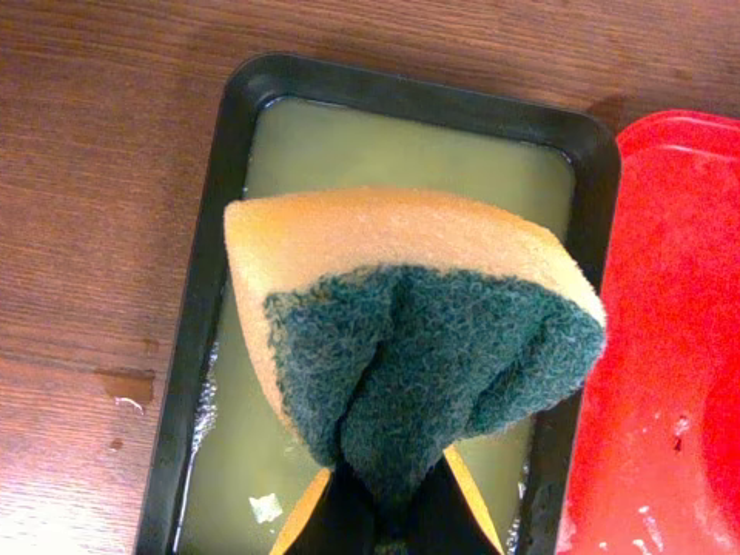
depth from camera for pixel (728, 210) Answer: Approx. 26.5 centimeters.
I want the one farther from the camera, pixel (193, 373) or pixel (384, 498). Answer: Pixel (193, 373).
From where this photo was taken, how far away is pixel (250, 395)? Answer: Approx. 26.5 centimeters.
how far apart pixel (728, 210) and pixel (57, 346) Answer: Approx. 36.9 centimeters.
What's the distance to pixel (74, 261) from the camera position? Answer: Approx. 27.1 centimeters.
